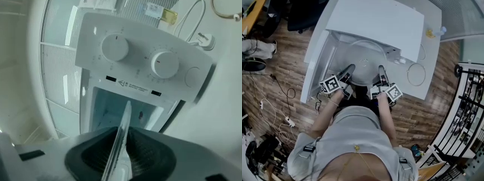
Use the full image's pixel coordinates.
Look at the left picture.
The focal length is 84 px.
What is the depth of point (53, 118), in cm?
169.0
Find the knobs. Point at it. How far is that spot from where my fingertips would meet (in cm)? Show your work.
Where the fingertips would meet: at (119, 125), depth: about 10.7 cm
Knobs: at (114, 48), depth: about 11.5 cm
Forward = object depth - fingertip depth = 11.5 - 10.7 = 0.8 cm
Right of the fingertips: about -0.7 cm
Down from the fingertips: about -10.6 cm
Distance = sqrt(forward^2 + right^2 + down^2) = sqrt(0.8^2 + (-0.7)^2 + (-10.6)^2) = 10.7 cm
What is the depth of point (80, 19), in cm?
77.4
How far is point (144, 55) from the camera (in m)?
0.124
